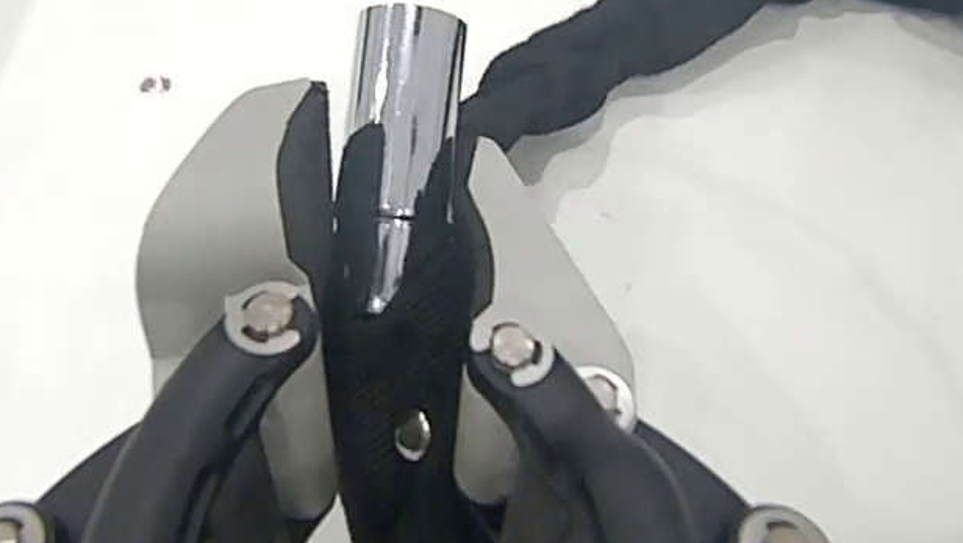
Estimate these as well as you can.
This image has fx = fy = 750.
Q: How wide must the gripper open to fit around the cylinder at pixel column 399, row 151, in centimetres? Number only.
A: 1.8
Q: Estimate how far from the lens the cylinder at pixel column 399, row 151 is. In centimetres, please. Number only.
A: 12.0
